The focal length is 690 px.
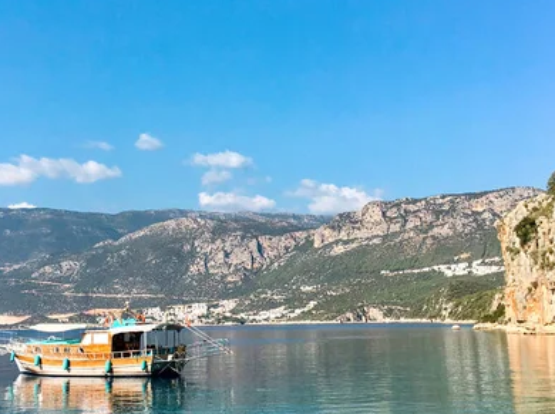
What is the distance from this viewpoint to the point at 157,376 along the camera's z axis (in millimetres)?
62573

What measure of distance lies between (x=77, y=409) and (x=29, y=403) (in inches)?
205

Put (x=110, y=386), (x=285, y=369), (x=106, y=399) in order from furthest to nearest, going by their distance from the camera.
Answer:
(x=285, y=369)
(x=110, y=386)
(x=106, y=399)

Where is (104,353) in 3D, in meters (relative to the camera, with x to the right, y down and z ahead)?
(-16.09, 13.68, 63.51)

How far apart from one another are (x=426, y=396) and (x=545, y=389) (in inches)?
325

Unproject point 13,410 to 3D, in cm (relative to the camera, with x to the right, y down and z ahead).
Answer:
(-1673, 1294, 4289)

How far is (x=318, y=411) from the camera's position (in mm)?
38930

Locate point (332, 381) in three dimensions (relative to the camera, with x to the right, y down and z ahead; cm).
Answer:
(427, 1383, 5501)

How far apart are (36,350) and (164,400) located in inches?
1047

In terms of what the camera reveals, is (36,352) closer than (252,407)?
No

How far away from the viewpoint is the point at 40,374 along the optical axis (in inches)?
2581

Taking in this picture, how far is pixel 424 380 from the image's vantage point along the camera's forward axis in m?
54.5

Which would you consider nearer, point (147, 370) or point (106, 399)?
point (106, 399)

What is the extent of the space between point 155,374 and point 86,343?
765 cm

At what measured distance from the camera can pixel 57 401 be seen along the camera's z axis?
4771 centimetres

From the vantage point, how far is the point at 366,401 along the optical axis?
4253 cm

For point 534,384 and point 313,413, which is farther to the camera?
point 534,384

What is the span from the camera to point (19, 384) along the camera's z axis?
193 feet

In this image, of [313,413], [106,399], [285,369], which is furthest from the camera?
[285,369]

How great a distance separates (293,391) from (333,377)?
10139 millimetres

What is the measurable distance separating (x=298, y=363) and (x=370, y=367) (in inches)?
445

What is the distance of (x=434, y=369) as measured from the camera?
64.0 m

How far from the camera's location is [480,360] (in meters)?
71.2
